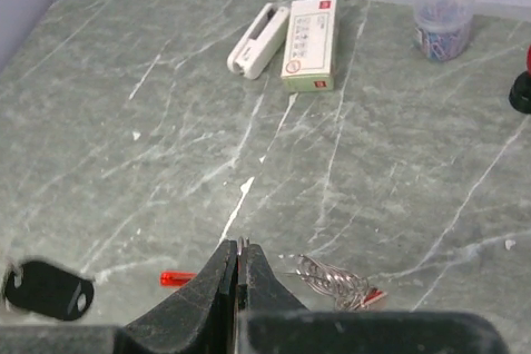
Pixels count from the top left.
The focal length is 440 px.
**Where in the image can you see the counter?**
117,135

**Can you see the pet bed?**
No.

